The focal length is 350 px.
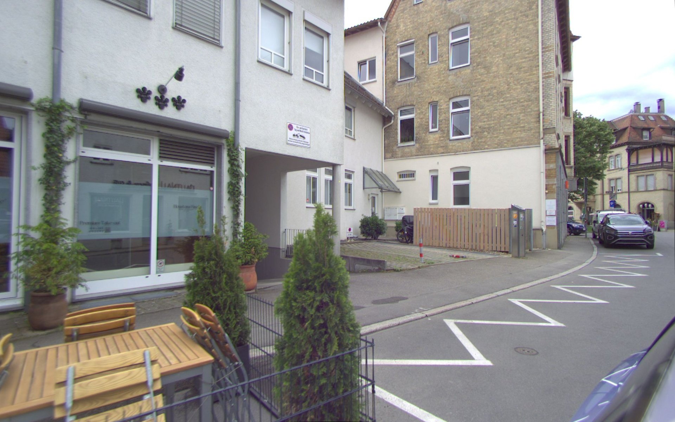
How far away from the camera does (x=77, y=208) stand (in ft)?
18.0

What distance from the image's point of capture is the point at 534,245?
14834 mm

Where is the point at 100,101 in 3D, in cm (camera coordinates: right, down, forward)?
(-367, -160, 549)

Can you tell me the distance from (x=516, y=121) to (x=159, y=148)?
48.4 ft

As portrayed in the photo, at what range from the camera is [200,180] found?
7.54m

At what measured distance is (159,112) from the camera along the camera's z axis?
631 centimetres

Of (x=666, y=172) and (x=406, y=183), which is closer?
(x=406, y=183)

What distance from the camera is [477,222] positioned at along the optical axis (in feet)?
43.0

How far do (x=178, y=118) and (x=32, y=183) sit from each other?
2355mm

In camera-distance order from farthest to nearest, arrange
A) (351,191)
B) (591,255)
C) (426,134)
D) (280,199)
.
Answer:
(426,134) > (351,191) > (591,255) > (280,199)

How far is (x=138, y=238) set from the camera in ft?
24.3

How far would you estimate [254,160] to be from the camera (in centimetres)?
1257

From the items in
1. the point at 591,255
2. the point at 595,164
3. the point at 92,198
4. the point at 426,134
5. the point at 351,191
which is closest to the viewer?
the point at 92,198

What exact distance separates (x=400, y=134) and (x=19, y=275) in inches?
667

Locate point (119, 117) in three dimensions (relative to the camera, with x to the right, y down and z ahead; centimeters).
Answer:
(-353, -143, 577)

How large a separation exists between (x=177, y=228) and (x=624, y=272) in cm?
1067

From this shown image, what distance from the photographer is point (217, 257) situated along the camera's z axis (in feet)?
23.7

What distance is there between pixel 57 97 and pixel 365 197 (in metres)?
13.4

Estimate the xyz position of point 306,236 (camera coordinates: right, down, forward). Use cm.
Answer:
(-101, 107, 1310)

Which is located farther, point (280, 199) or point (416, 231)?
point (416, 231)

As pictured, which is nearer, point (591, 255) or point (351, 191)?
point (591, 255)

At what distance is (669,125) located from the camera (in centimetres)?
4796

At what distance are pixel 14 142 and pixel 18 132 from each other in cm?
16
